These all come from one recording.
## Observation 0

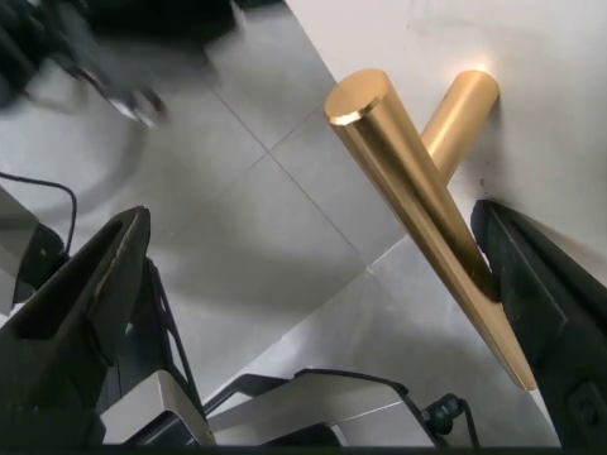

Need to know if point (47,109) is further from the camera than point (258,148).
no
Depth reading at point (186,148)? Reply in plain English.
About 61.0 centimeters.
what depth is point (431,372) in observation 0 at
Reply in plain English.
Somewhere near 73.9 centimeters.
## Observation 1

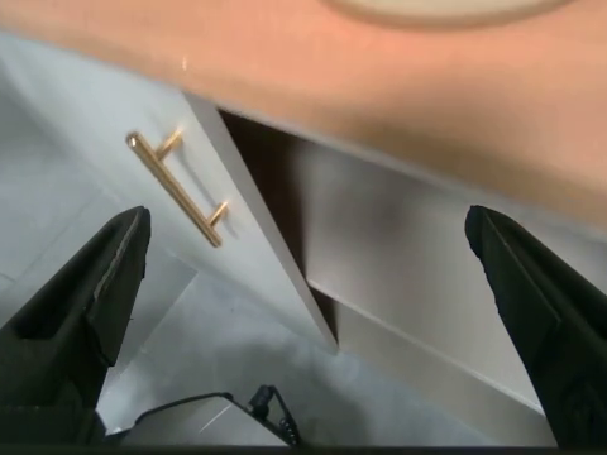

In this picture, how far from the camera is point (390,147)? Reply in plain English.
It's roughly 14.3 centimeters from the lens.
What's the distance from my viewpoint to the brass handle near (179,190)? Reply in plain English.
Estimated at 31.9 centimeters.
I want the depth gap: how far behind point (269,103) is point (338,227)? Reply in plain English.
It's 38.7 centimeters farther away.
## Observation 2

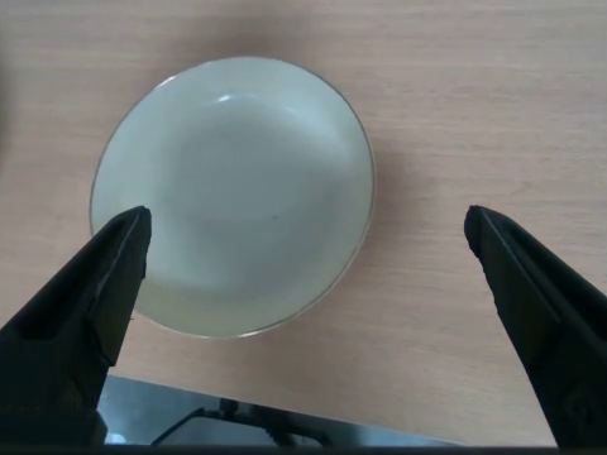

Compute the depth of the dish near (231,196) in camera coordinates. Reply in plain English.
The camera is 23.4 centimeters from the dish near (231,196).
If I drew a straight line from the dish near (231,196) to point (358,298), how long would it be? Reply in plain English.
Close to 9.0 centimeters.
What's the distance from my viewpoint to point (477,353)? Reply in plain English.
Approximately 19.4 centimeters.
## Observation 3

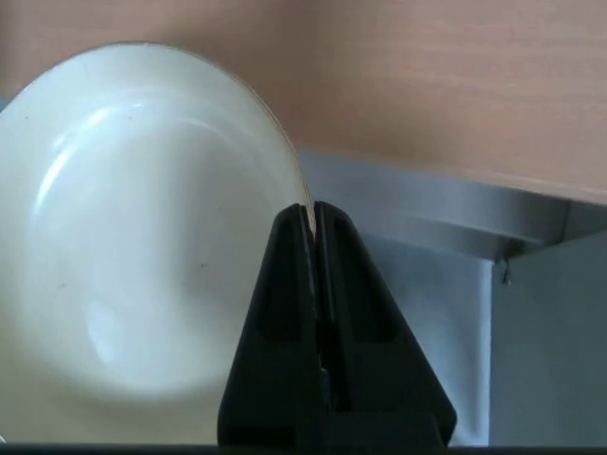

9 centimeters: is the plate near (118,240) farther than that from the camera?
yes
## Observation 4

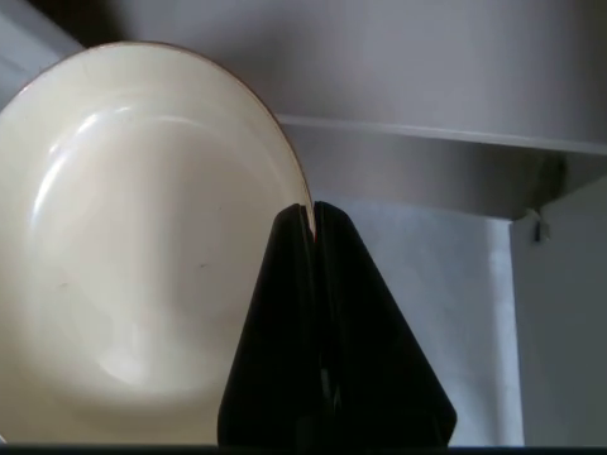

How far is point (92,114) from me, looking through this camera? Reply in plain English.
16.1 centimeters from the camera.
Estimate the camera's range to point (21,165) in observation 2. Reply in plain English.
It's roughly 26.1 centimeters from the lens.
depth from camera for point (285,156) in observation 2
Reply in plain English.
23.8 centimeters from the camera.
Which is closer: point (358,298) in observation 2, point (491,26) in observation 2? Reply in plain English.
That's point (358,298) in observation 2.
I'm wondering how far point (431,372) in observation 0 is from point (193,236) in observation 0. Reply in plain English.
It's about 47.9 centimeters.
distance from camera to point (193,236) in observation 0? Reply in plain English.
Estimated at 71.2 centimeters.
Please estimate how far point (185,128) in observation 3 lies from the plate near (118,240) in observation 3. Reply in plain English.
About 5.5 centimeters.
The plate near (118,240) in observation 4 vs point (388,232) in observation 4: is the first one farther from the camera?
no
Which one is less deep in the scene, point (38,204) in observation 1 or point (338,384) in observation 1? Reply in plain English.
The nearer one is point (38,204) in observation 1.
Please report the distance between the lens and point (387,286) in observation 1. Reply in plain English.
About 49.5 centimeters.
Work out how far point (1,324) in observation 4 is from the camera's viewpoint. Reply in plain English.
It's 15.6 centimeters away.
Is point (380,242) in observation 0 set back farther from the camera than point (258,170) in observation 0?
yes
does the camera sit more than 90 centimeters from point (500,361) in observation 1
no
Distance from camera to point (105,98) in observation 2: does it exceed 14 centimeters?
yes
